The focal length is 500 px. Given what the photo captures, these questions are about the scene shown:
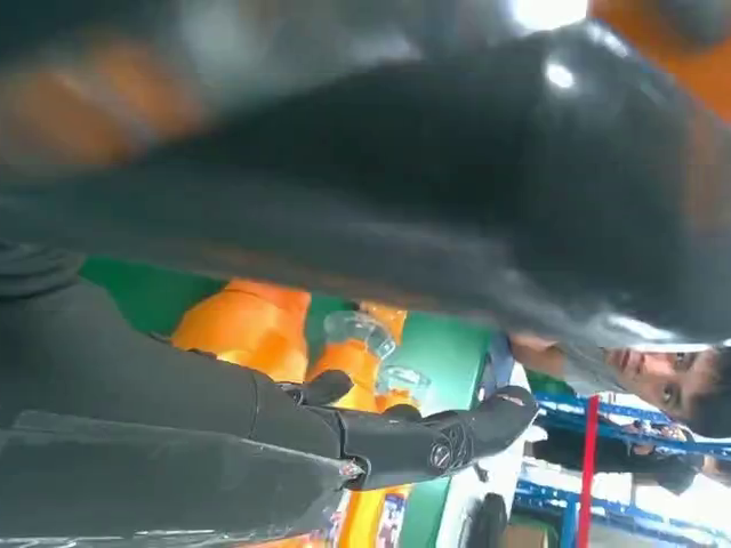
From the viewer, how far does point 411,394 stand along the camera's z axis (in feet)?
1.580

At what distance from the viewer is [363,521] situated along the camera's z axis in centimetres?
39.0

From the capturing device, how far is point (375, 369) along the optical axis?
389 mm

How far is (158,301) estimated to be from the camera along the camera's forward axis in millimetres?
278

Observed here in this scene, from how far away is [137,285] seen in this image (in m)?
0.267
